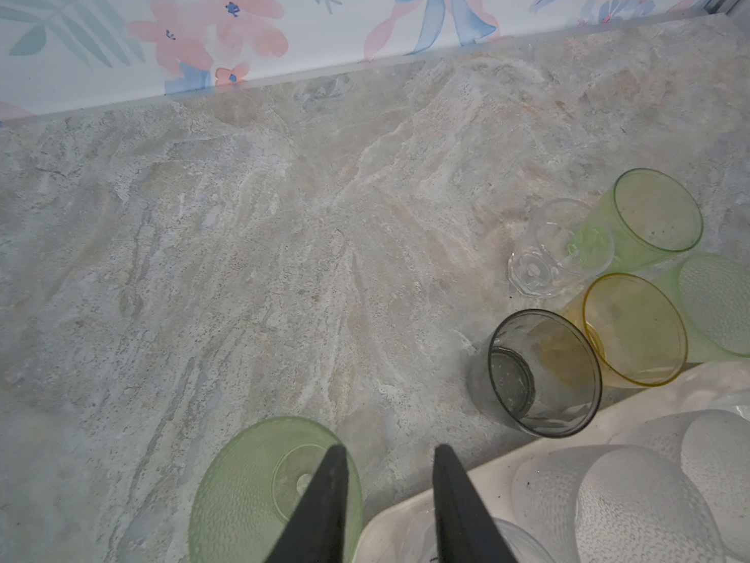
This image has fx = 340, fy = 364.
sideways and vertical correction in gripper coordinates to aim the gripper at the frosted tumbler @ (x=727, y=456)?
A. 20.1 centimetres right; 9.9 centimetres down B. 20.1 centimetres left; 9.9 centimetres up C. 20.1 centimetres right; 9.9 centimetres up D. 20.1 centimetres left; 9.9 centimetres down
A

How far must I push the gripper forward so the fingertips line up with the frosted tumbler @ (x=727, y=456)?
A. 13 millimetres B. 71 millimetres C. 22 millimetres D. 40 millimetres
B

